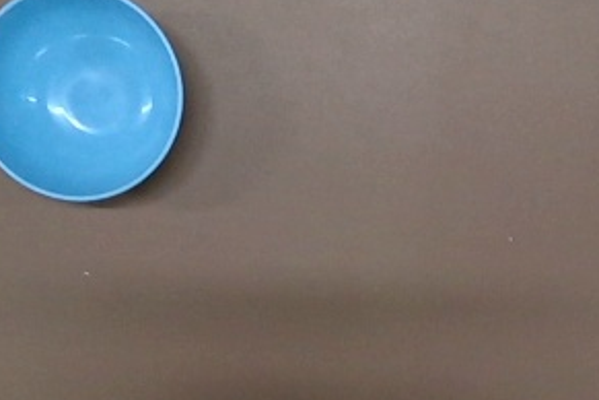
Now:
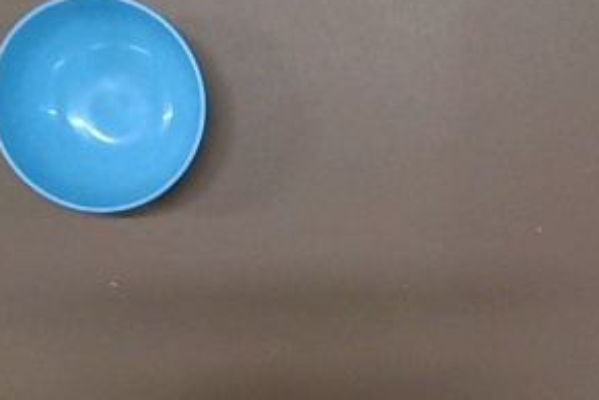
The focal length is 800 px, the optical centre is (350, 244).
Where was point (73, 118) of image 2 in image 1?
[52, 106]
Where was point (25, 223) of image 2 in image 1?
[1, 209]
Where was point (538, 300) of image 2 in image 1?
[507, 308]
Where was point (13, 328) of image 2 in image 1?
out of view
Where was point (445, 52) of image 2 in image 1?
[425, 59]
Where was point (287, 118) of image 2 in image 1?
[265, 117]
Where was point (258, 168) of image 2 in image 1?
[234, 164]
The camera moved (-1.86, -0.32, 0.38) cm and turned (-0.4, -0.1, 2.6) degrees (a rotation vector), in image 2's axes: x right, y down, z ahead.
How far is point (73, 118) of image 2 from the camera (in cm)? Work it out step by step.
In image 1: (52, 106)
Lens distortion: small
With the camera's turn undone = (52, 106) rotated by (0.4, 0.1, -2.6) degrees = (47, 114)
Disparity in x = 47 - 73 = -26 px
Pixels from centre = 47 - 350 = -303 px
Depth = (focal length * move right - pixels from centre * move ahead) / disparity = (800 * (-1.86) - (-303) * 0.38) / (-26) = (-1488 - (-115.14)) / (-26) = -1372.86 / (-26) = 52.8 cm
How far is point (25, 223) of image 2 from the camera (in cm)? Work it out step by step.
In image 1: (1, 209)
Lens distortion: small
With the camera's turn undone = (1, 209) rotated by (0.4, 0.1, -2.6) degrees = (1, 219)
Disparity in x = 1 - 25 = -24 px
Pixels from centre = 1 - 350 = -349 px
Depth = (focal length * move right - pixels from centre * move ahead) / disparity = (800 * (-1.86) - (-349) * 0.38) / (-24) = (-1488 - (-132.62)) / (-24) = -1355.38 / (-24) = 56.5 cm
